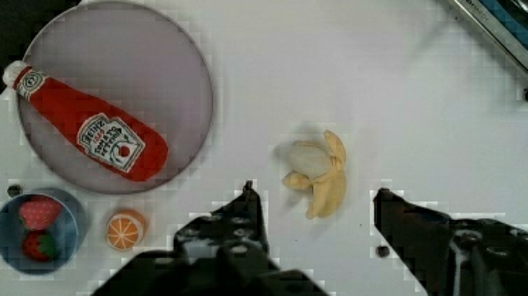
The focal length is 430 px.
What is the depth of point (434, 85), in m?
0.595
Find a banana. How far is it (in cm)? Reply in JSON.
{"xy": [318, 172], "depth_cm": 56.9}
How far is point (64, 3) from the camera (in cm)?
125.6
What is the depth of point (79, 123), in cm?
51.4
